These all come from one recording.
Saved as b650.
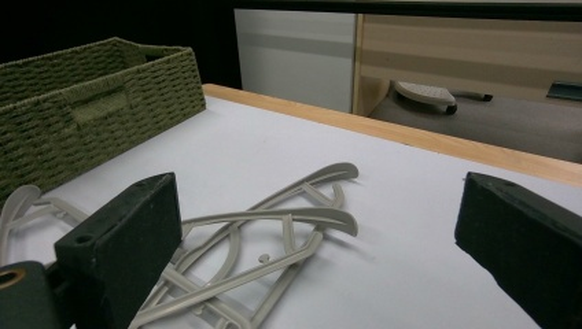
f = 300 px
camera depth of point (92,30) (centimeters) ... 111.7
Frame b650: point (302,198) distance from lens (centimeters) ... 37.0
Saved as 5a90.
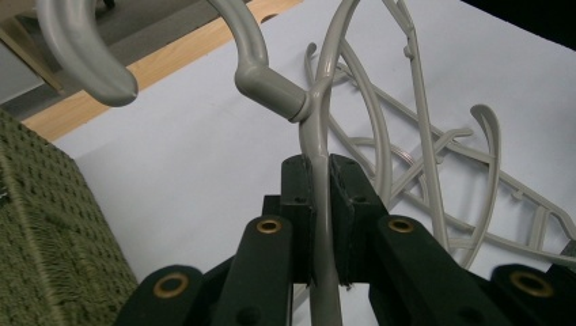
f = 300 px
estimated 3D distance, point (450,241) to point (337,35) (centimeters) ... 24.8
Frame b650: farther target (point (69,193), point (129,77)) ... point (129,77)
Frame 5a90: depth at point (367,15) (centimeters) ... 49.1
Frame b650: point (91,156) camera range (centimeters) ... 44.3
